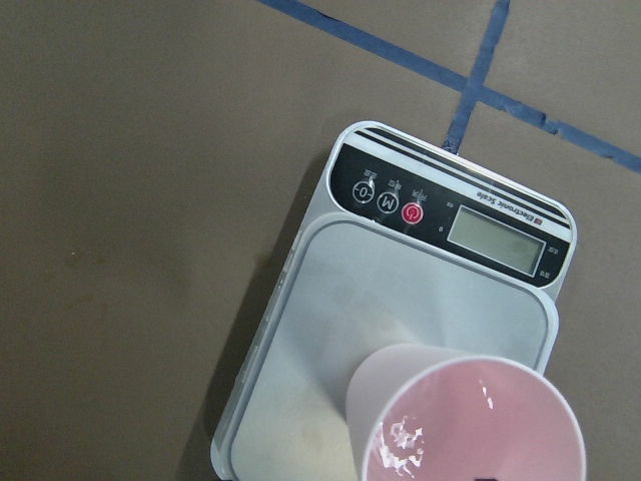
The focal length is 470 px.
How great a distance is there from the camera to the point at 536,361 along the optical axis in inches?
9.63

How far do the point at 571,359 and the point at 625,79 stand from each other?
17.9cm

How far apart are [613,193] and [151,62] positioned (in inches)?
11.31

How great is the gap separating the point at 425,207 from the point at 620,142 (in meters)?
0.145

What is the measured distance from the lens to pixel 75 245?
0.826 ft

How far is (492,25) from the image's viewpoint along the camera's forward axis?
283 mm

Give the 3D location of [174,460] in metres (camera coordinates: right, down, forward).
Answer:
(-0.080, 0.119, 0.256)

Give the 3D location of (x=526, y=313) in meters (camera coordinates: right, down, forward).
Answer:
(0.108, 0.037, 0.244)

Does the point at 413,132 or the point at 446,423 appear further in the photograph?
the point at 413,132

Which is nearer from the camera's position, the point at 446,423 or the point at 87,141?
the point at 446,423

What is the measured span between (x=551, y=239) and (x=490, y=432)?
0.113 m

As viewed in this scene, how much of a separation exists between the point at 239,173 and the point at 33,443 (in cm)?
18.2

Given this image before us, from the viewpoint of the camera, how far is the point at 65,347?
25.0cm

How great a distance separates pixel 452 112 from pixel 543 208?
0.077 m

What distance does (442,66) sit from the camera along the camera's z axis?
0.278 metres

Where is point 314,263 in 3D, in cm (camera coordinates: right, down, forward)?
(-0.3, 1.0, 23.3)

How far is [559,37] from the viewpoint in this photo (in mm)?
288

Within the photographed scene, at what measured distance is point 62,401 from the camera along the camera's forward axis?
0.818 ft

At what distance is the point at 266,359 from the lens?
230mm

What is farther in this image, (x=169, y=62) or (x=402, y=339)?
(x=169, y=62)

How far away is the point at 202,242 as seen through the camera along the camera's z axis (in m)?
0.260
